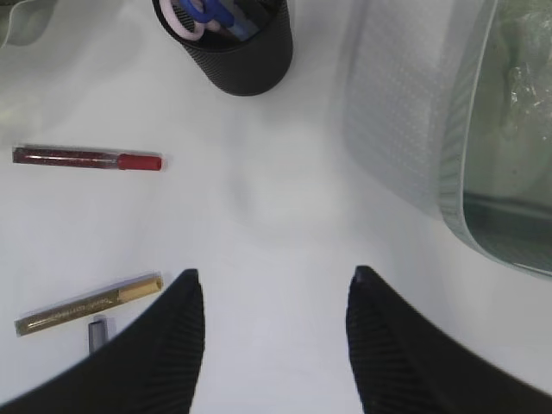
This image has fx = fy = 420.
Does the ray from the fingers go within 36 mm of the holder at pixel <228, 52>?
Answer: no
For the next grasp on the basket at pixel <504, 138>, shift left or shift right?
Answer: Right, I think.
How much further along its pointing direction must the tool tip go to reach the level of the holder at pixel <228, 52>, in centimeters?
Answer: The holder at pixel <228, 52> is 16.8 cm ahead.
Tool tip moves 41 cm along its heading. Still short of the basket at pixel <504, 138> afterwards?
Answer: no
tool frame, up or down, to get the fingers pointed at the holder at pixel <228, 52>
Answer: Move up.
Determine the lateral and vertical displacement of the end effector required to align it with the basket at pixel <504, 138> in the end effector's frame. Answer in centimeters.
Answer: Move 18.0 cm right and 2.5 cm down.
